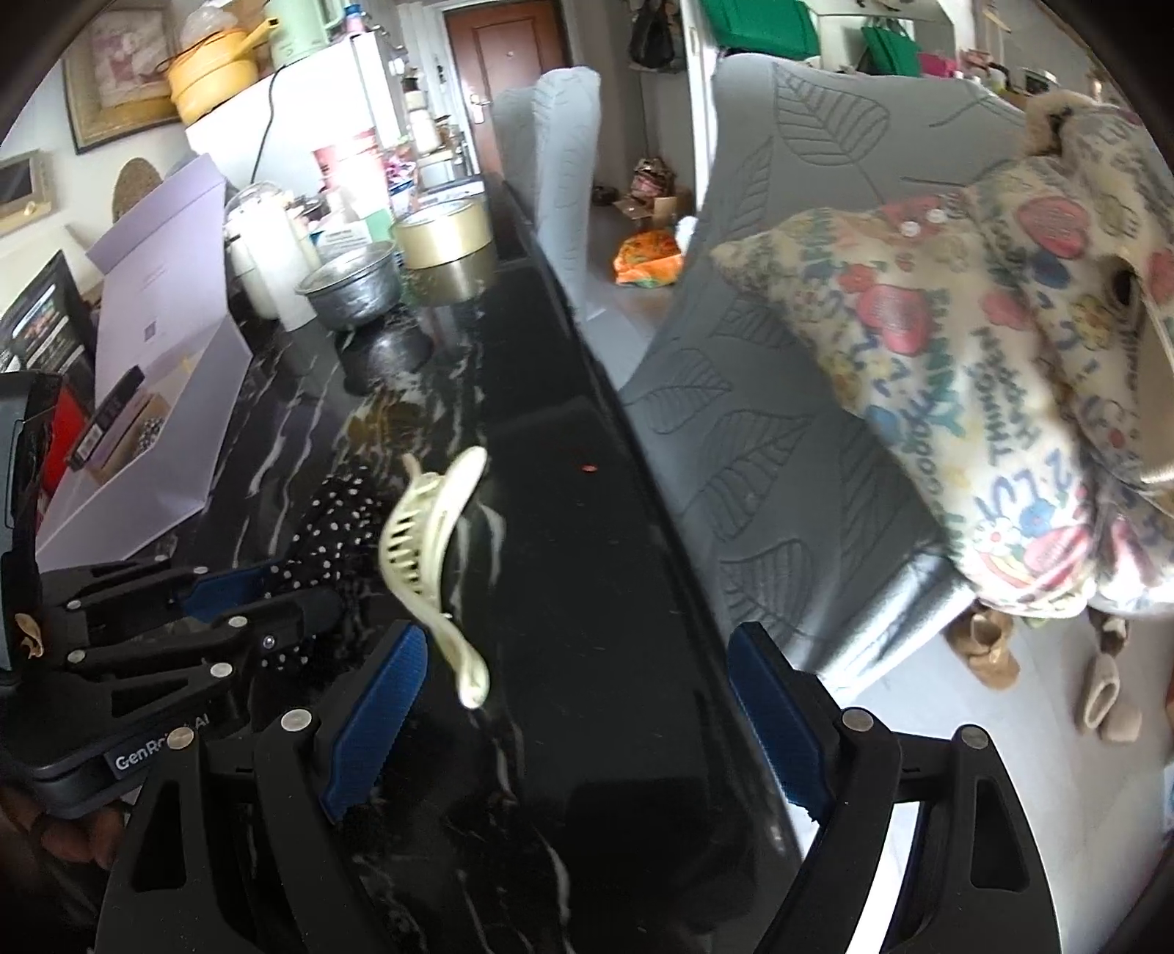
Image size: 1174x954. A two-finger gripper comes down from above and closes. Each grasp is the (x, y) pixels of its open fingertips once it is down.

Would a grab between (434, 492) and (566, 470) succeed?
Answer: No

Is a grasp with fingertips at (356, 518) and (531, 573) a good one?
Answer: No

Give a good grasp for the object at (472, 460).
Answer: [[374, 579], [478, 564]]

